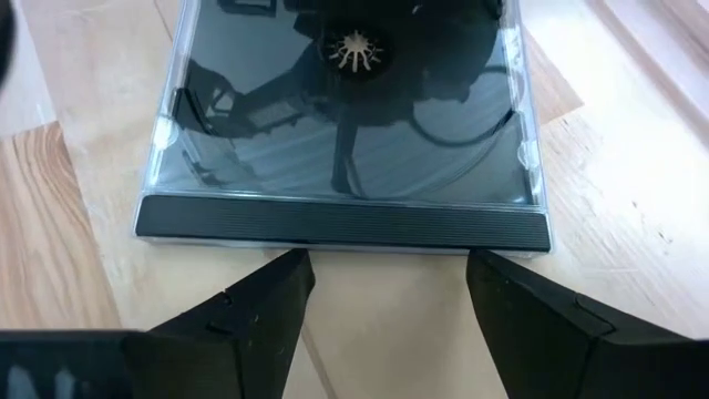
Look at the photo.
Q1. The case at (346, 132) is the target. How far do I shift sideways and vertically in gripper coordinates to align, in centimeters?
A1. Left: 1cm; up: 4cm

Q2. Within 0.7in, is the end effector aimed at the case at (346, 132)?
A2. No

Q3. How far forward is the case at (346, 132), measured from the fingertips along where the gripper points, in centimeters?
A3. 2cm

